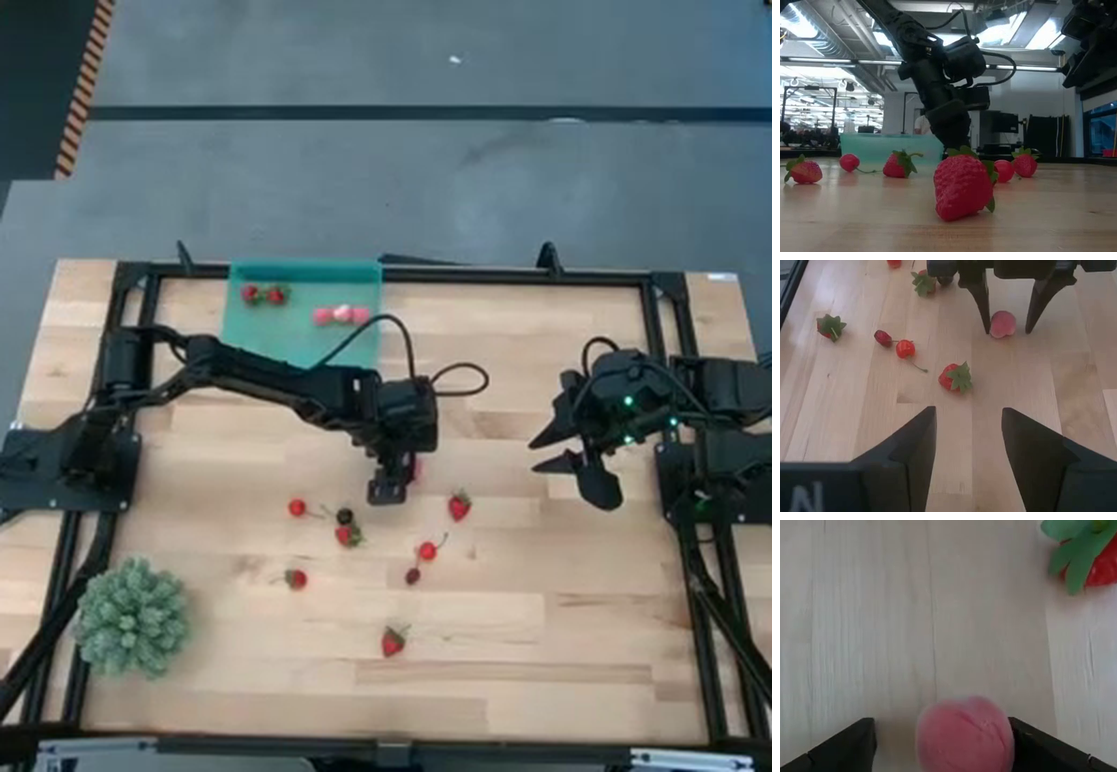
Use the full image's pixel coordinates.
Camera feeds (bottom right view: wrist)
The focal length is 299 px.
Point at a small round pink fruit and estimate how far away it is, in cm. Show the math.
Pixel: (965, 746)
Endpoints: (916, 753), (1014, 740)
Apparent size = sqrt((1014 - 916)**2 + (753 - 740)**2) = 99 px
Real size ~ 3.0 cm
Depth = focal length * real size / apparent size = 299 * 3.0 / 99 = 9.1 cm
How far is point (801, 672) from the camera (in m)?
0.111
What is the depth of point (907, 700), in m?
0.112
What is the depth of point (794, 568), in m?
0.116
